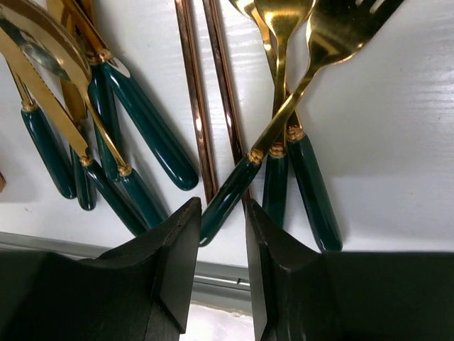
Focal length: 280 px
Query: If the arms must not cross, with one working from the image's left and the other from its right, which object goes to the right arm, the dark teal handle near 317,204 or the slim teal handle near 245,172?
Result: The dark teal handle
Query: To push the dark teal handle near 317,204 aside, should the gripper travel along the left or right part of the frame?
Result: Right
